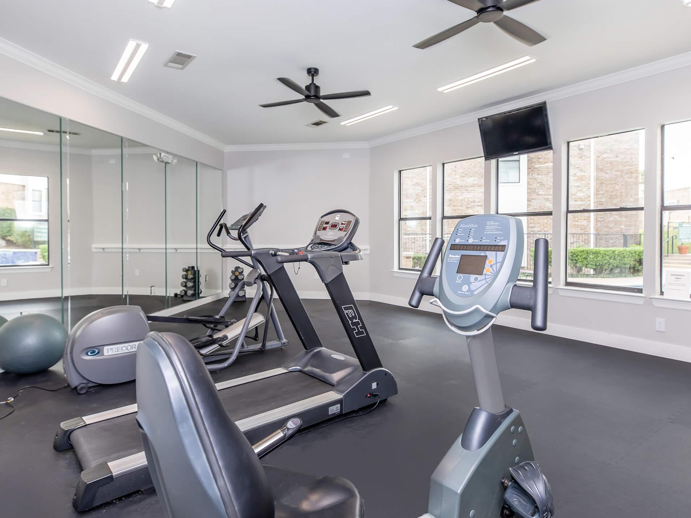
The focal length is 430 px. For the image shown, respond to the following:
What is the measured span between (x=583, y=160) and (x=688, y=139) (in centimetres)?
98

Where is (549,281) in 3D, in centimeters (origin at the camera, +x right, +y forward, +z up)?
(259, 564, -29)

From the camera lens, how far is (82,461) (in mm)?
1997

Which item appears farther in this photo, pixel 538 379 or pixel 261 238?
pixel 261 238

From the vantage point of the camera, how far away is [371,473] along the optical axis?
7.10 feet

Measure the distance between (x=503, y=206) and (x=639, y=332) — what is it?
7.37ft

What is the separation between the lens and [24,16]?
3.29 meters

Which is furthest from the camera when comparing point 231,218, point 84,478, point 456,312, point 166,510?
point 231,218

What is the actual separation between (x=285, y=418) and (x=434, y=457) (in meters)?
0.86

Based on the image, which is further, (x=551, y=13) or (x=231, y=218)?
(x=231, y=218)

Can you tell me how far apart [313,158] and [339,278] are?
17.8 feet

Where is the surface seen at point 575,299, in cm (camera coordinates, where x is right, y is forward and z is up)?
(268, 518, -48)

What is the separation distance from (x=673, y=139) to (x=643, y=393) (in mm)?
2675

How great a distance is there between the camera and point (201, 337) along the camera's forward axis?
403 cm

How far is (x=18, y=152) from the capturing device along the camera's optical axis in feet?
12.7

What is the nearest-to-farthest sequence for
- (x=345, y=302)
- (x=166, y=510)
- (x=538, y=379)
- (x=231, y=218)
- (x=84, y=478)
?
(x=166, y=510) → (x=84, y=478) → (x=345, y=302) → (x=538, y=379) → (x=231, y=218)

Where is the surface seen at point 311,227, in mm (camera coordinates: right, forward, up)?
(-637, 8002, 581)

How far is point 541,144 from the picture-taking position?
5.36m

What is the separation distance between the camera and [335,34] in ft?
12.2

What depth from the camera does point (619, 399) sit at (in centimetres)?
325

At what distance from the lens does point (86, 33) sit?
358 centimetres

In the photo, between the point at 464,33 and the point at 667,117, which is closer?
the point at 464,33

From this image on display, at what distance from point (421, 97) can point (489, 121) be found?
39.0 inches
